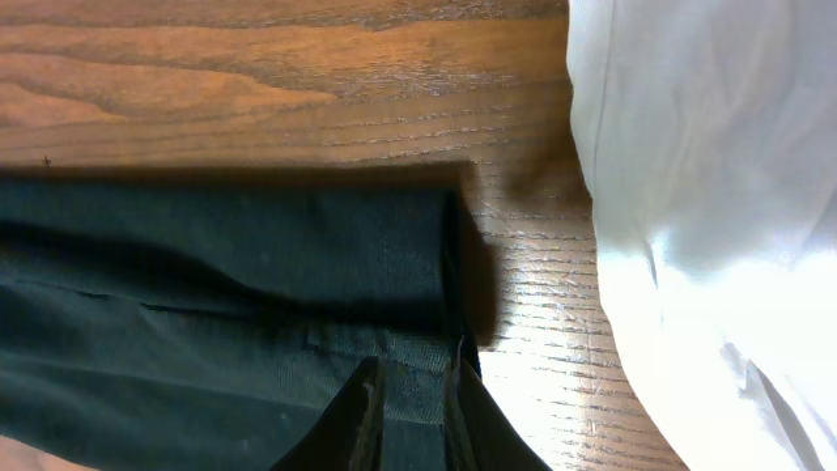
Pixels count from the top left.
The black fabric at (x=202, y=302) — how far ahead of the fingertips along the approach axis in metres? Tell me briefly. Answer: Still 0.076m.
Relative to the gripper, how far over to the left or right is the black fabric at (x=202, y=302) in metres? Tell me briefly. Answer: Close to 0.089m left.
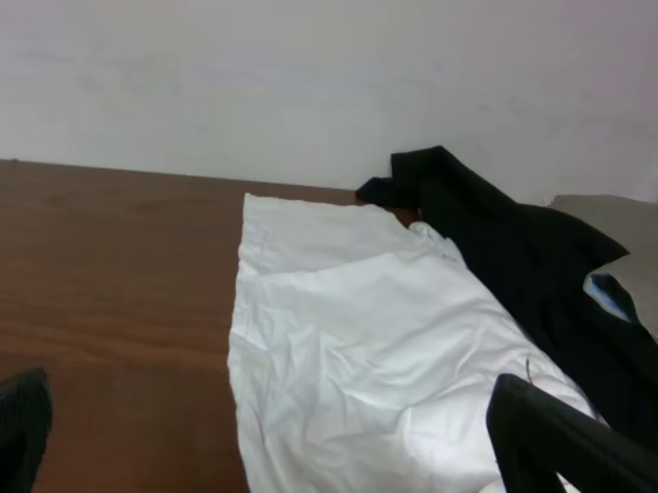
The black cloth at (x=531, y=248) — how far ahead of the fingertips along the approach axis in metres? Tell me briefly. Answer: Still 0.315m.
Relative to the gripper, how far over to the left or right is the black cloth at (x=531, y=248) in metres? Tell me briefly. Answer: Close to 0.249m right.
